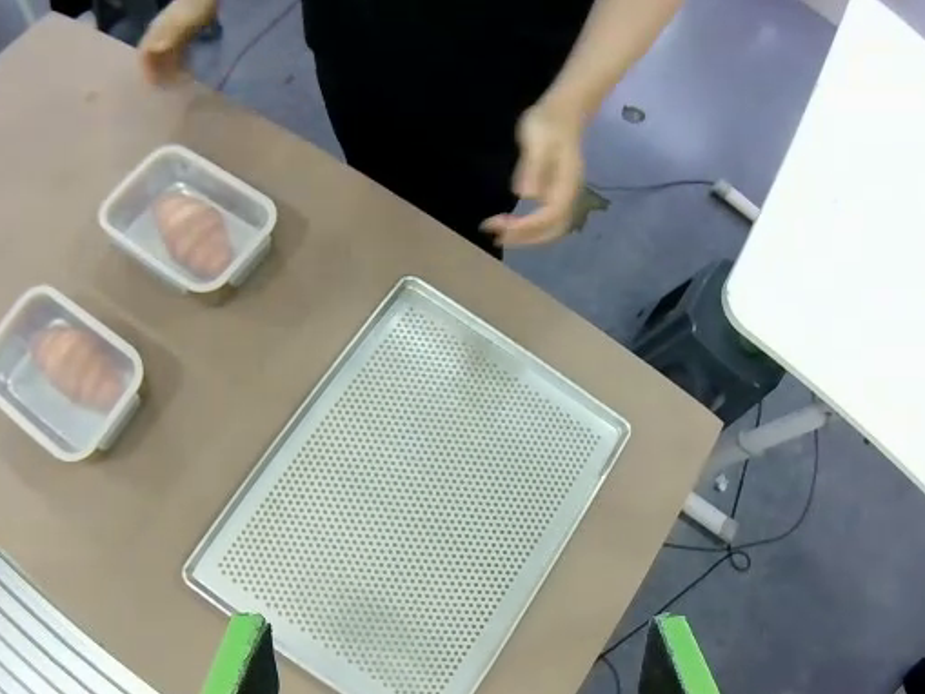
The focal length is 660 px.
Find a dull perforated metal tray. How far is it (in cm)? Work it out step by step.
Pixel: (406, 518)
Opposite edges: (303, 666), (521, 348)
Apparent size = sqrt((521 - 303)**2 + (666 - 348)**2) = 386 px
Real size ~ 40.7 cm
Depth = focal length * real size / apparent size = 660 * 40.7 / 386 = 69.6 cm
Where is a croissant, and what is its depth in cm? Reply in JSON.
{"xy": [191, 228], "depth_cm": 66.0}
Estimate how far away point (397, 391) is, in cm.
69.1
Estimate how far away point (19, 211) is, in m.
0.67
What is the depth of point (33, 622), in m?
0.69
